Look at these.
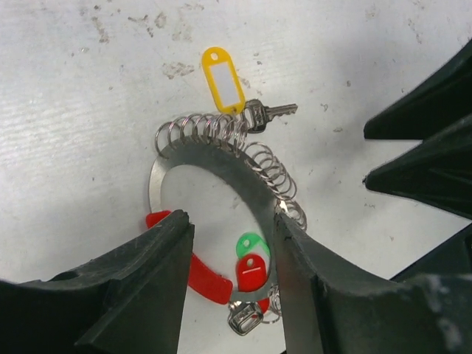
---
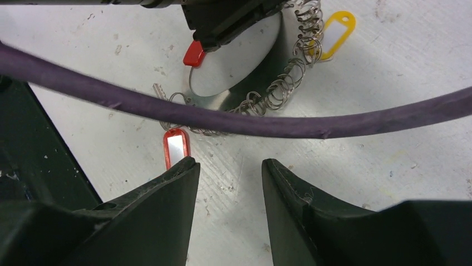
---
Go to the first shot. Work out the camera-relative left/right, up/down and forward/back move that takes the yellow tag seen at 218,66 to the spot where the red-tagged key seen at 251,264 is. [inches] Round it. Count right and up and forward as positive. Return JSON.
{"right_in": 1, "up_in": -6, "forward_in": 0}
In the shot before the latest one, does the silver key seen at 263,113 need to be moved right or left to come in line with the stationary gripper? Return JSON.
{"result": "left"}
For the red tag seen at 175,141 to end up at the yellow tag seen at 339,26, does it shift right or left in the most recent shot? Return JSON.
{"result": "right"}
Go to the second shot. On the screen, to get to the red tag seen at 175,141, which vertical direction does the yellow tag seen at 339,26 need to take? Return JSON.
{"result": "down"}
